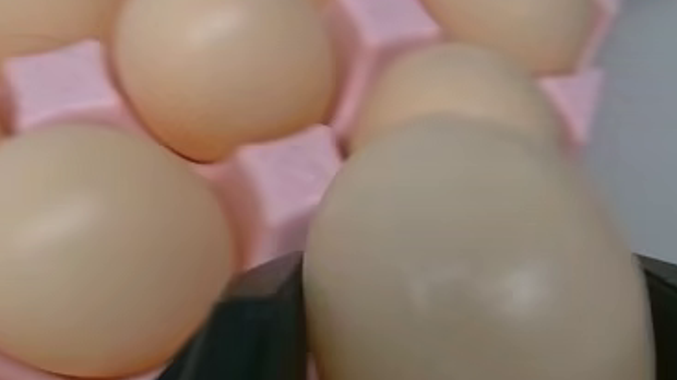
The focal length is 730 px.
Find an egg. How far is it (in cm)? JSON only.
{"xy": [478, 316], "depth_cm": 7.7}
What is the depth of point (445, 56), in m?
0.13
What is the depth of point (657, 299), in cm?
8.9
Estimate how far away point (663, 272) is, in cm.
9.3
